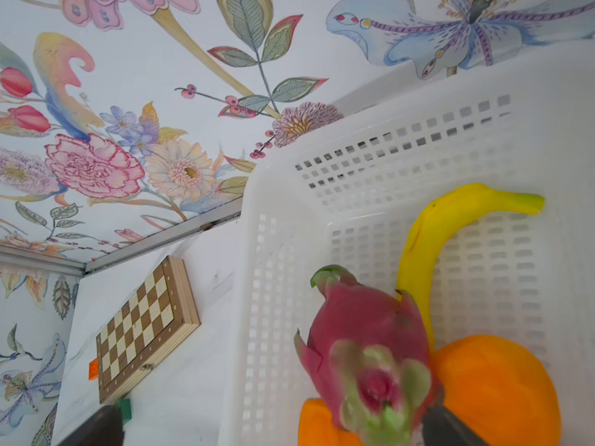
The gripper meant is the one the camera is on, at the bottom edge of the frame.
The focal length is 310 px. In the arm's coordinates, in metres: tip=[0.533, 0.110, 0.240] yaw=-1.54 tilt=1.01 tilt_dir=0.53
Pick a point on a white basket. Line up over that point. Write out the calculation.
White basket: pixel (559, 280)
Where the gripper would land: (379, 400)
Error right in the image ≈ 0.103 m
Error up in the image ≈ 0.071 m
Image right, in the arm's axes = (cos(yaw), sin(yaw)) = (cos(-1.54), sin(-1.54)) = (0.031, -1.000)
Image up, in the arm's axes = (-sin(yaw), cos(yaw)) = (1.000, 0.031)
Move = error right × image right + error up × image up = 0.103 × (0.031, -1.000) + 0.071 × (1.000, 0.031) = (0.074, -0.101) m
New position = tip + move = (0.533, 0.110) + (0.074, -0.101) = (0.607, 0.009) m
Length of the move = √(0.074² + (-0.101)²) = 0.125 m
Lined up before the move (within 0.02 m)? 0.125 ≥ 0.02, so no
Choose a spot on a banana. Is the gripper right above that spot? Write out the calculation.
Banana: pixel (474, 200)
Where the gripper would land: (379, 400)
Error right in the image ≈ 0.066 m
Error up in the image ≈ 0.129 m
Image right, in the arm's axes = (cos(yaw), sin(yaw)) = (cos(-1.54), sin(-1.54)) = (0.031, -1.000)
Image up, in the arm's axes = (-sin(yaw), cos(yaw)) = (1.000, 0.031)
Move = error right × image right + error up × image up = 0.066 × (0.031, -1.000) + 0.129 × (1.000, 0.031) = (0.131, -0.062) m
New position = tip + move = (0.533, 0.110) + (0.131, -0.062) = (0.664, 0.048) m
Length of the move = √(0.131² + (-0.062)²) = 0.145 m
Lined up (within 0.02 m)? 0.145 ≥ 0.02, so no
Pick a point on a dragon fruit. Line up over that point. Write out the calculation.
Dragon fruit: pixel (364, 356)
Where the gripper would land: (379, 400)
Error right in the image ≈ -0.005 m
Error up in the image ≈ 0.022 m
Image right, in the arm's axes = (cos(yaw), sin(yaw)) = (cos(-1.54), sin(-1.54)) = (0.031, -1.000)
Image up, in the arm's axes = (-sin(yaw), cos(yaw)) = (1.000, 0.031)
Move = error right × image right + error up × image up = -0.005 × (0.031, -1.000) + 0.022 × (1.000, 0.031) = (0.022, 0.006) m
New position = tip + move = (0.533, 0.110) + (0.022, 0.006) = (0.555, 0.116) m
Length of the move = √(0.022² + 0.006²) = 0.023 m
Lined up before the move (within 0.02 m)? 0.023 ≥ 0.02, so no
